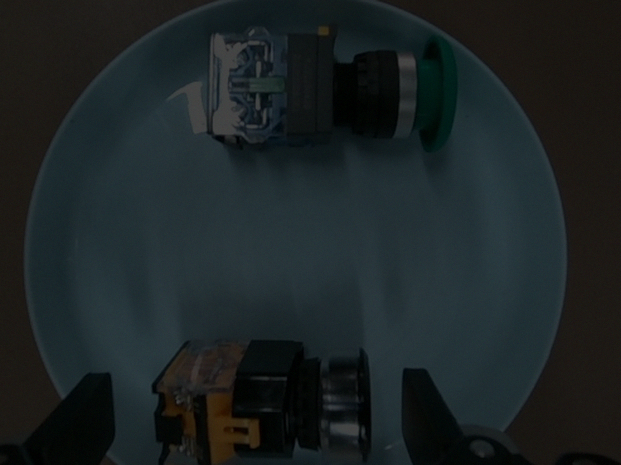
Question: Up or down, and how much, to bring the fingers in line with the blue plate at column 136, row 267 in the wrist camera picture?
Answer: That's 3.5 cm up, gripper frame.

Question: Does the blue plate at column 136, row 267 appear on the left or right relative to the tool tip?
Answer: Left, I think.

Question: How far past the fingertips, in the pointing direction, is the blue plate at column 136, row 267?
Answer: That'd be 1.9 cm.

